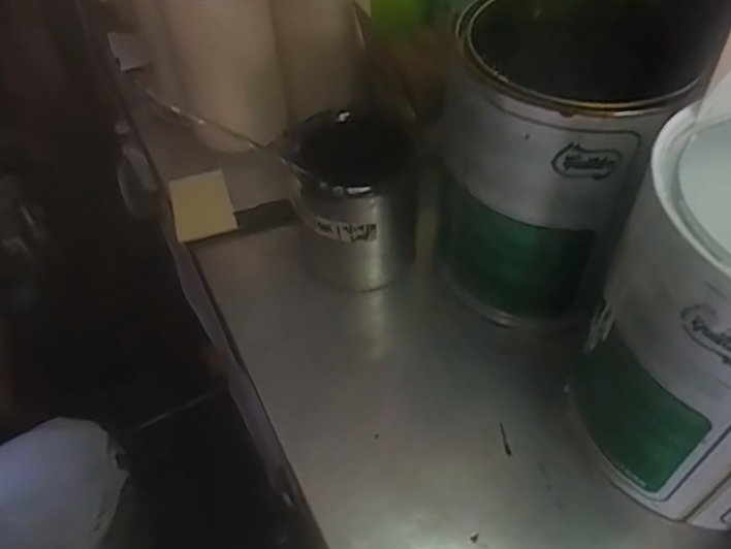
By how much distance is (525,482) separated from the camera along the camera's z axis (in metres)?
0.41

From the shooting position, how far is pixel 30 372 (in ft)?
4.75

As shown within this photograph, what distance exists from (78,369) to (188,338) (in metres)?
0.26

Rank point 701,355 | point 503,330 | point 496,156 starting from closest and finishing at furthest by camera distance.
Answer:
point 701,355 → point 496,156 → point 503,330

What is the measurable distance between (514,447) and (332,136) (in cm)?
26.7

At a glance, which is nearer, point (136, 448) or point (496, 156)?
point (496, 156)

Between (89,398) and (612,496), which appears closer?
(612,496)

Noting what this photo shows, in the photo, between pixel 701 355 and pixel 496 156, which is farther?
pixel 496 156

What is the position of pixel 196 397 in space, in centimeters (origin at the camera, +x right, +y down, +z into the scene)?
(-42.3, 30.9, 157.7)

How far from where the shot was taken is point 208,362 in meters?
1.58

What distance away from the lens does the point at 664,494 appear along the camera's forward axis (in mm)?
377

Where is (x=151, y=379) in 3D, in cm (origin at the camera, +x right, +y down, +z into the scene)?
(-52.9, 25.9, 155.4)

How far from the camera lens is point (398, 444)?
0.43m

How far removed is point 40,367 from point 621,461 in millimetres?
1409

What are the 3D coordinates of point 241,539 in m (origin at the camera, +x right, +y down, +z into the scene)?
(-0.281, 0.598, 1.421)

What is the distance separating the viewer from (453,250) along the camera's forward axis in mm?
499

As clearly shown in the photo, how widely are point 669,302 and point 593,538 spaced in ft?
0.57

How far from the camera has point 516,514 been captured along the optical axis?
39.7 cm

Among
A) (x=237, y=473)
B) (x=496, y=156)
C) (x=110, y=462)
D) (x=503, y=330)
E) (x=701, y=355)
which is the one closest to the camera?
(x=701, y=355)

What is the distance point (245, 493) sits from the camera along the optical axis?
144.1 cm

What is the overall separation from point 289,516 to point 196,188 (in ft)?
3.46

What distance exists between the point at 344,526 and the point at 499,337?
0.600 feet

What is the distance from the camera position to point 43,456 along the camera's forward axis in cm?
111.1
